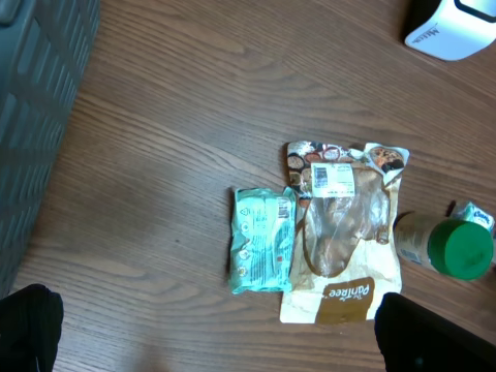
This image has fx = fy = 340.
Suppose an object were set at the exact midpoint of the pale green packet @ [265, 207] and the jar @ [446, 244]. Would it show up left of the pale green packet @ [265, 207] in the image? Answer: No.
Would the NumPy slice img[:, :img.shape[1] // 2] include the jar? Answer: No.
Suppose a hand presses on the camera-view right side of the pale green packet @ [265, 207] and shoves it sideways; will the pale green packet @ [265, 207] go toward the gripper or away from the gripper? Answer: Toward the gripper.
